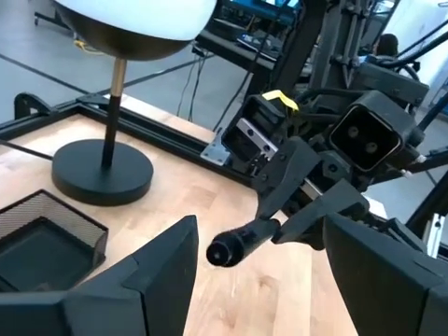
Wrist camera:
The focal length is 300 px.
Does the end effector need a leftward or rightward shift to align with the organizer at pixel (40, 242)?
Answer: Left, I think.
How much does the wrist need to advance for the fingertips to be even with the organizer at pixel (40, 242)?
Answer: About 210 millimeters along the axis.
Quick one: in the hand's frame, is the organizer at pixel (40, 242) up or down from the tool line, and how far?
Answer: 147 millimeters down relative to the gripper axis.
